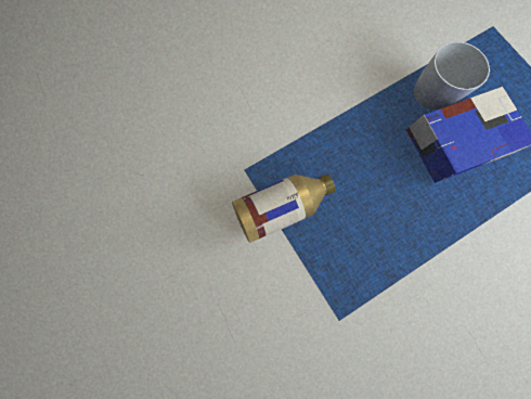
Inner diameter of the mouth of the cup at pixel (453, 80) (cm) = 7.9
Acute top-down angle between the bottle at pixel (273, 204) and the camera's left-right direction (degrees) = 25
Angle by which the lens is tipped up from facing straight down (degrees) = 13
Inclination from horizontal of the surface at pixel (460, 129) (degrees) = 0
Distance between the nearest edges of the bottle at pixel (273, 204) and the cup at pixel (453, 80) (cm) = 21.8
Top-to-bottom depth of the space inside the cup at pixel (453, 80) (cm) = 8.0
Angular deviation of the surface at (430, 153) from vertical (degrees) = 0
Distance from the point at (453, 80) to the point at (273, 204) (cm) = 39.3
